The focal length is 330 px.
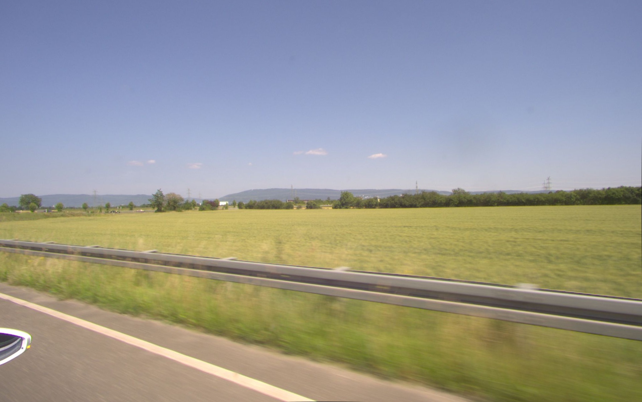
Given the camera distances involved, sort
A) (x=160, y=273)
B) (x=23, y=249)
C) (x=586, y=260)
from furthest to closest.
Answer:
(x=586, y=260) > (x=23, y=249) > (x=160, y=273)

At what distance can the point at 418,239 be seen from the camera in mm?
22003

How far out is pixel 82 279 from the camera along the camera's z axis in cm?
584

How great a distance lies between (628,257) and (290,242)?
1654 cm

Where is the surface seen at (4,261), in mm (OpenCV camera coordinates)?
(-7580, 1255, 7851)

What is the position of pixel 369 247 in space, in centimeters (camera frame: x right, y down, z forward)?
(274, 221, 1865)

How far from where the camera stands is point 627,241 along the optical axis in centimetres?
1819

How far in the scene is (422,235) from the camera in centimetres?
2493

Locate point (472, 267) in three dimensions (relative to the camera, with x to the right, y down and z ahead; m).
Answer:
(5.32, 2.05, 11.59)

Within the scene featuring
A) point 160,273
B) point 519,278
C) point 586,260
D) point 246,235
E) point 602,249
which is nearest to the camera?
point 160,273

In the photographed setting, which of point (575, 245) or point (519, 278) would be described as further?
point (575, 245)

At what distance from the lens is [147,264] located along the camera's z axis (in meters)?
5.67

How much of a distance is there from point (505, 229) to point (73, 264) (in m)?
29.6

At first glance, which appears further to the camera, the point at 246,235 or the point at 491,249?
the point at 246,235

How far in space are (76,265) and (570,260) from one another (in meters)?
16.7

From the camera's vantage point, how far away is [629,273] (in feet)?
35.9

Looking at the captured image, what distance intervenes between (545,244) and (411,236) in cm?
823

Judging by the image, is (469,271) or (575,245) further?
(575,245)

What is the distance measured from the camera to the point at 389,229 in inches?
1185

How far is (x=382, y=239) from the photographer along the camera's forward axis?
22.6m

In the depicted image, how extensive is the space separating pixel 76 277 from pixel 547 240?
2304cm

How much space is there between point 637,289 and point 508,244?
35.1ft

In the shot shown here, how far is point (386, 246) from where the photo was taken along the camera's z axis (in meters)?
19.0
